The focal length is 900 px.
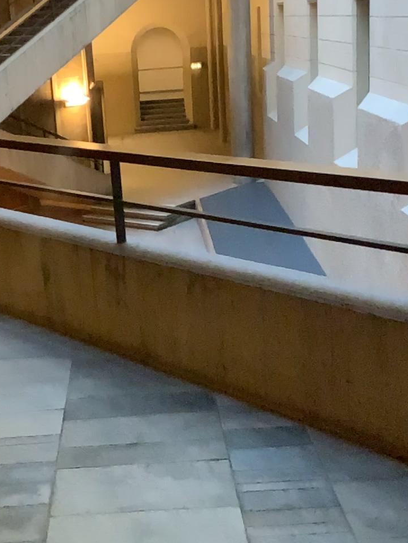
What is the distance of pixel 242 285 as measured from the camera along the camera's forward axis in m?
3.50

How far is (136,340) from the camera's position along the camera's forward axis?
13.2ft

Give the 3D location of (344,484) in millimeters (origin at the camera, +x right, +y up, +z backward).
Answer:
(443, -679, -2927)

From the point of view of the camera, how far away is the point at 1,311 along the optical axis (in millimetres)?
4736

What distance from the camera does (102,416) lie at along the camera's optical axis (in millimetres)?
3464

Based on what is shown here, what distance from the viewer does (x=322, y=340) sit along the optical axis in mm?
3278

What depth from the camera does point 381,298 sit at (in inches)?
123

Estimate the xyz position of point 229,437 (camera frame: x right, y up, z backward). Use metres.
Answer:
(0.09, -0.60, -3.27)

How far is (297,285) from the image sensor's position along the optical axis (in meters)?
3.33

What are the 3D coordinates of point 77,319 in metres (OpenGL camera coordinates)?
(-0.61, -0.23, -4.30)

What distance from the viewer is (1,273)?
4711 mm

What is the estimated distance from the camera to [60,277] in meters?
4.37
